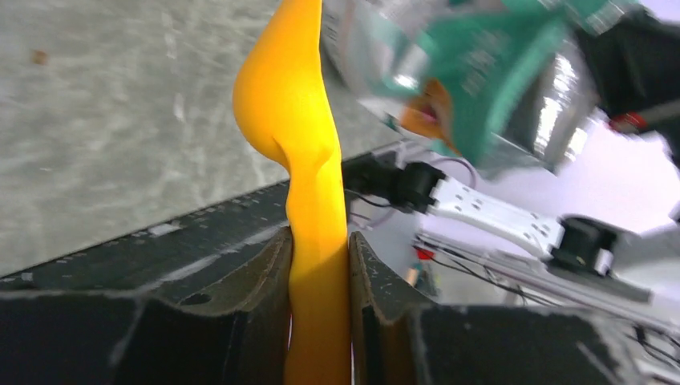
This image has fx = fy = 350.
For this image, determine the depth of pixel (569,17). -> ~0.261 m.
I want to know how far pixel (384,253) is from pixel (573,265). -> ~0.410 m.
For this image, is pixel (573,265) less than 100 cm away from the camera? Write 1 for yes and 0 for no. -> 1
